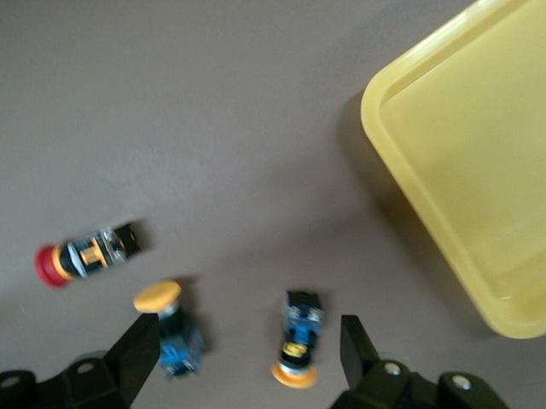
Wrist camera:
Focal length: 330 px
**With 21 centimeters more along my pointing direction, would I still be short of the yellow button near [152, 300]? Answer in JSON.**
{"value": false}

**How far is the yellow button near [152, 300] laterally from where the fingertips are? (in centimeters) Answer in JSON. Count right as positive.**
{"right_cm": -9.1}

